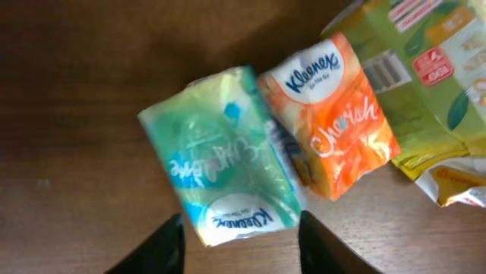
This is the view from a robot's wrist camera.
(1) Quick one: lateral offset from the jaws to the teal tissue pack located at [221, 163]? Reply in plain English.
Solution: It's 0.4 inches to the left.
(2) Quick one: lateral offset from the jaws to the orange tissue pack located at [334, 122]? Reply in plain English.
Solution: It's 1.9 inches to the right.
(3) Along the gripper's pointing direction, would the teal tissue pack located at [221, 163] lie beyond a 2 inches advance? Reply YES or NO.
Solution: NO
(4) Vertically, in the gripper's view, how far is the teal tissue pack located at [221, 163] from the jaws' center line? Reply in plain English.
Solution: 0.4 inches up in the wrist view.
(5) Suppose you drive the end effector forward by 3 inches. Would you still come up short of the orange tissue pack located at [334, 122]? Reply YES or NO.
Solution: NO
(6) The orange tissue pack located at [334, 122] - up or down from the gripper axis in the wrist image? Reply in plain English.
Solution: Go up to aim at the orange tissue pack located at [334, 122].
